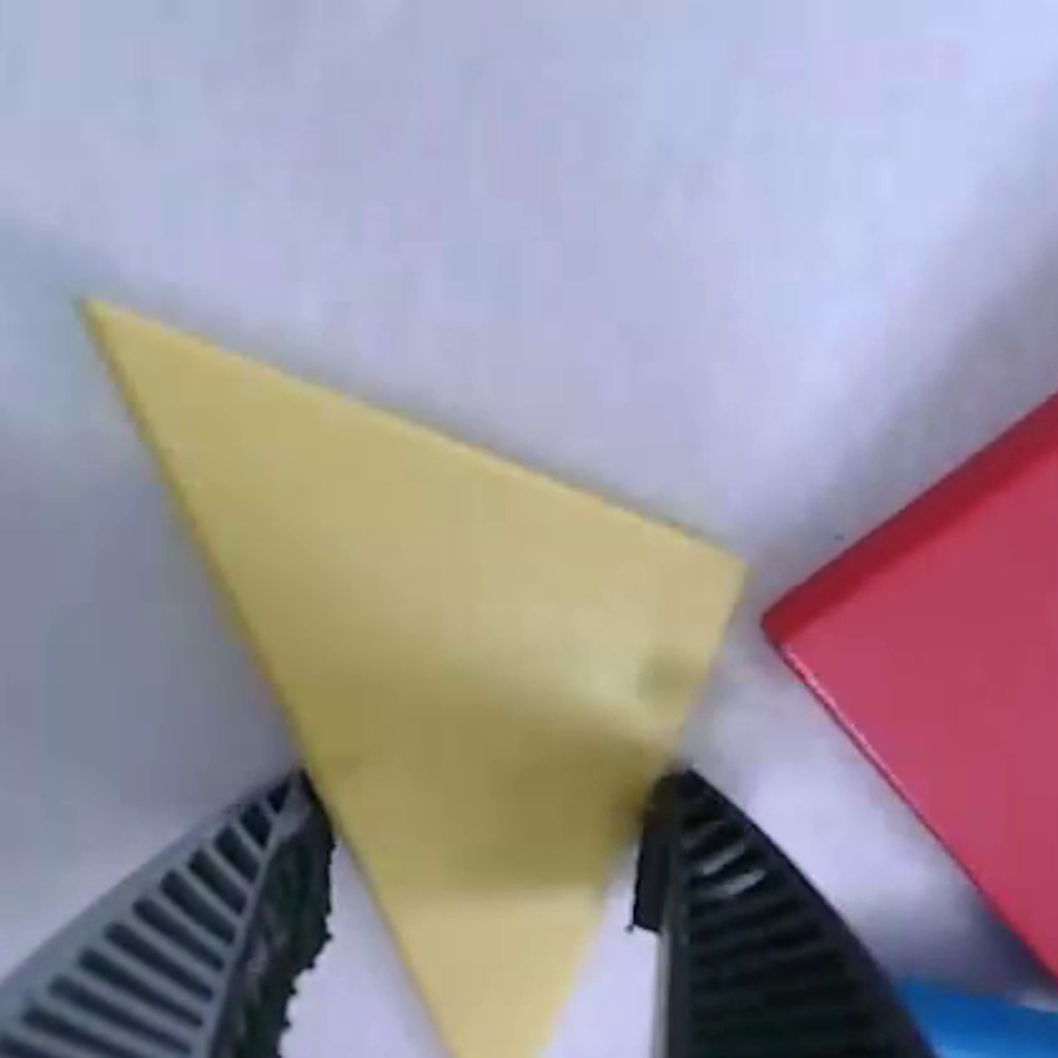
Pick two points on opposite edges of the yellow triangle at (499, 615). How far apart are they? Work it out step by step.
Actual size ≈ 4.4 cm
Edges: (289, 720), (677, 528)
Size in the image = √((677 − 289)² + (720 − 528)²) = 433 px
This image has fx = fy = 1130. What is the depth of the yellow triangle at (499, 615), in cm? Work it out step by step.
Depth = focal length × actual size / size in the image = 1130 × 4.4 / 433 = 11.5 cm
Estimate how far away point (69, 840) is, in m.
0.117
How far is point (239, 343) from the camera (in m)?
0.108
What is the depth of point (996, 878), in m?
0.119
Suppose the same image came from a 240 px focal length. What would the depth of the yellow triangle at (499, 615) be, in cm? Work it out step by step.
Depth = focal length × actual size / size in the image = 240 × 4.4 / 433 = 2.4 cm
